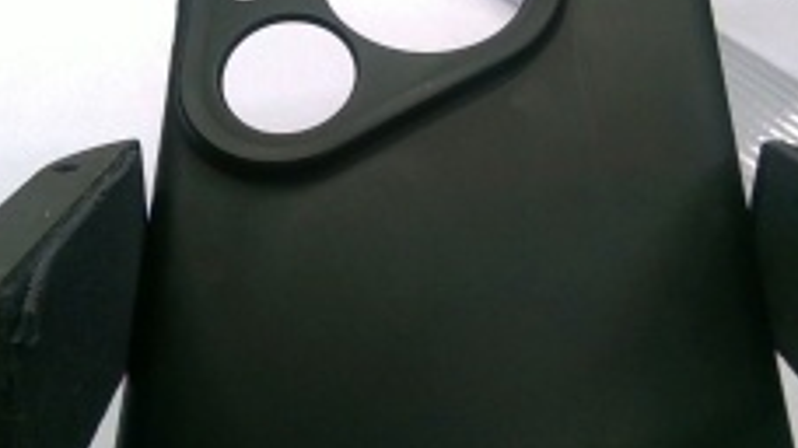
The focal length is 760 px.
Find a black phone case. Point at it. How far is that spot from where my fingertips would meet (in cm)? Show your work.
Where the fingertips would meet: pixel (435, 188), depth ≈ 11.2 cm
Black phone case: pixel (456, 407), depth ≈ 7.6 cm
Ahead = object depth − fingertip depth = 7.6 − 11.2 = -3.6 cm
Right of the fingertips ≈ -0.1 cm
Down from the fingertips ≈ 2.1 cm
Total distance = √(ahead² + right² + down²) = √((-3.6)² + (-0.1)² + 2.1²) = 4.2 cm
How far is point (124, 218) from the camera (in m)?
0.082
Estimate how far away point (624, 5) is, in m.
0.098
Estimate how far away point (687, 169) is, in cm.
8.8
